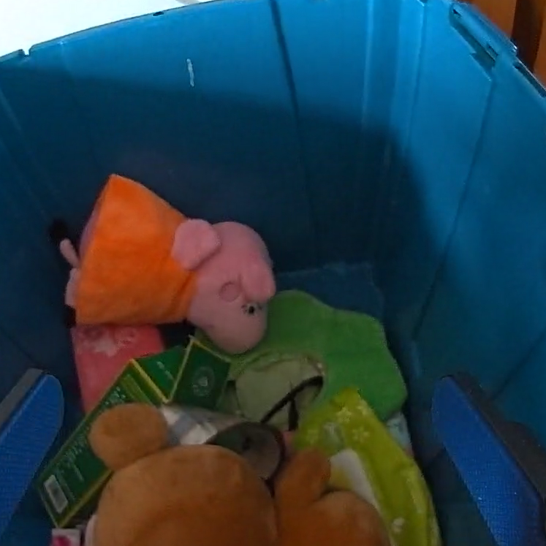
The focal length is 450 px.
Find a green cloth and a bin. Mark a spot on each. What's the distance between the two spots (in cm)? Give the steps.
Green cloth: pixel (312, 338), depth: about 41.0 cm
Bin: pixel (409, 176), depth: about 32.7 cm
Gap in the image plane: about 15.3 cm
Depth gap = 41.0 - 32.7 = 8.3 cm
Straight-line distance = sqrt(gap in the image plane^2 + depth gap^2) = sqrt(15.3^2 + 8.3^2) = 17.4 cm
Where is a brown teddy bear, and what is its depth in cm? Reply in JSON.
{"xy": [190, 542], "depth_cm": 17.9}
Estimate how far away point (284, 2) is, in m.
0.285
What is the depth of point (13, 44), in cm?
49.3
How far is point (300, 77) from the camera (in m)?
0.327
